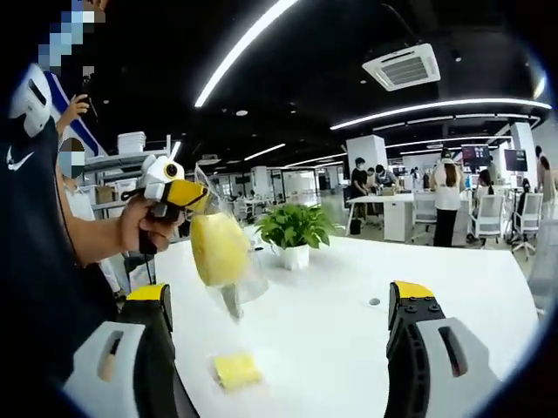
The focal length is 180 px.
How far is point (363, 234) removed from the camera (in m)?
3.506

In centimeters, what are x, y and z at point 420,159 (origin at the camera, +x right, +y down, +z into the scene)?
(517.3, -167.2, 516.9)

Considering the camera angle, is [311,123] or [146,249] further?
[311,123]

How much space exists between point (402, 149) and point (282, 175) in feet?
15.237

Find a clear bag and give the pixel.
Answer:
(222, 257)

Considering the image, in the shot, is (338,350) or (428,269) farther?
(428,269)

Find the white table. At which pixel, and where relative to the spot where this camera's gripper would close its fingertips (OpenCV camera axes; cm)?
(349, 340), offset (16.9, 29.8, 23.1)

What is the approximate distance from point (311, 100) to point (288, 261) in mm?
3190

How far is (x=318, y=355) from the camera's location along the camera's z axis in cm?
32.7

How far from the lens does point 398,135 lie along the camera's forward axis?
511.9cm

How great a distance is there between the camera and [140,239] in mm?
232

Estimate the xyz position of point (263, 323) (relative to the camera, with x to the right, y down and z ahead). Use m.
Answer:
(-0.051, 0.369, 0.484)

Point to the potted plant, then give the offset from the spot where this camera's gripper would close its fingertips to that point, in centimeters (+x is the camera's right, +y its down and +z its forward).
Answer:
(292,232), offset (3.9, 5.5, 61.6)

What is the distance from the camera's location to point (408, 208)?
2.625 metres

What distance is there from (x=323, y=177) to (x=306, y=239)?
5.475 metres

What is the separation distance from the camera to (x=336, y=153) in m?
5.807

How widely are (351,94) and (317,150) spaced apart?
3103 millimetres

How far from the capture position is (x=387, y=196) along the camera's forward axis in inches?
125.95

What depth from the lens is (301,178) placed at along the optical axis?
592.1cm

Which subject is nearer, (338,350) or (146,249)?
(146,249)
